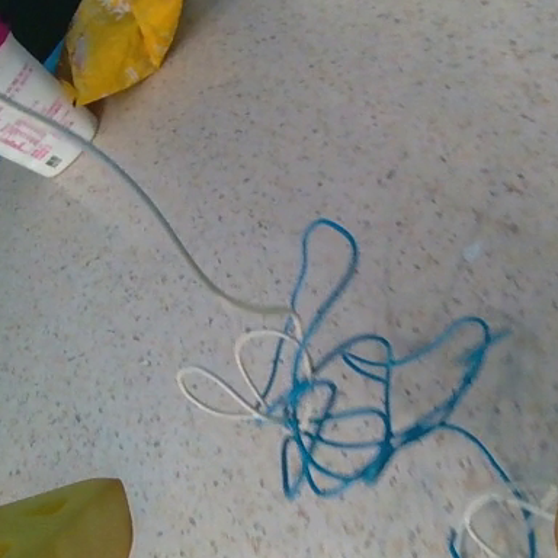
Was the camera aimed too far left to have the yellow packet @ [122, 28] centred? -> no
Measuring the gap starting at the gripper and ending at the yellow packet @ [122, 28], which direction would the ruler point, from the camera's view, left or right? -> left
